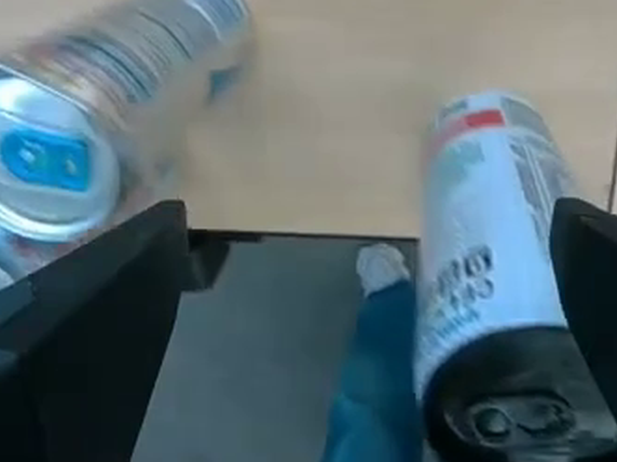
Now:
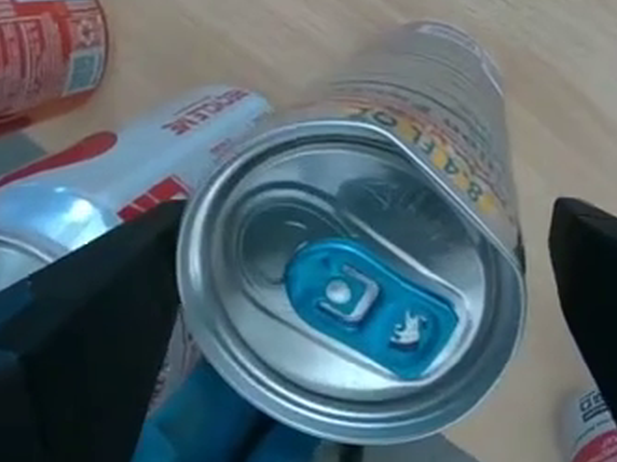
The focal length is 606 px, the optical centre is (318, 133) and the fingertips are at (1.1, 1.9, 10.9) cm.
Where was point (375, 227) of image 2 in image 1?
[32, 115]
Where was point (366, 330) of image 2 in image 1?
[53, 177]
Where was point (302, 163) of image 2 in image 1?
out of view
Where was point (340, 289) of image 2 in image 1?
[27, 154]
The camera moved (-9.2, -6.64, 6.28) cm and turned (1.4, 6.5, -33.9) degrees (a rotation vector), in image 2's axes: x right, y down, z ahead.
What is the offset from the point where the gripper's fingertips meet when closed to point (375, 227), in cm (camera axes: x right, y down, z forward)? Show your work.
Same point in image 1: (32, 115)
Lens distortion: small
With the camera's turn undone = (32, 115) rotated by (-1.4, -6.5, 33.9) degrees = (7, -57)
Parallax in x = 7 - 375 = -368 px
Pixels from centre = 7 - 318 = -311 px
Depth = (focal length * move right - pixels from centre * move ahead) / parallax = (606 * (-9.2) - (-311) * 6.28) / (-368) = (-5575.2 - (-1953.08)) / (-368) = -3622.12 / (-368) = 9.8 cm
Right of the camera = (x - centre x) * depth / focal length = (375 - 318) * 9.8 / 606 = 0.9 cm
Down from the camera = (y - centre y) * depth / focal length = (227 - 133) * 9.8 / 606 = 1.5 cm
Offset = (right, down, depth) - fingertips = (0.9, 1.5, 9.8) - (1.1, 1.9, 10.9) = (-0.2, -0.4, -1.1) cm
Between the fingers? yes
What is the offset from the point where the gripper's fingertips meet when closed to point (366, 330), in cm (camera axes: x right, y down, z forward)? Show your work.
Same point in image 1: (53, 177)
Lens distortion: small
With the camera's turn undone = (53, 177) rotated by (-1.4, -6.5, 33.9) degrees = (-12, 9)
Parallax in x = -12 - 366 = -378 px
Pixels from centre = -12 - 318 = -330 px
Depth = (focal length * move right - pixels from centre * move ahead) / parallax = (606 * (-9.2) - (-330) * 6.28) / (-378) = (-5575.2 - (-2072.4)) / (-378) = -3502.8 / (-378) = 9.3 cm
Right of the camera = (x - centre x) * depth / focal length = (366 - 318) * 9.3 / 606 = 0.7 cm
Down from the camera = (y - centre y) * depth / focal length = (330 - 133) * 9.3 / 606 = 3.0 cm
Offset = (right, down, depth) - fingertips = (0.7, 3.0, 9.3) - (1.1, 1.9, 10.9) = (-0.4, 1.1, -1.6) cm
Between the fingers? yes
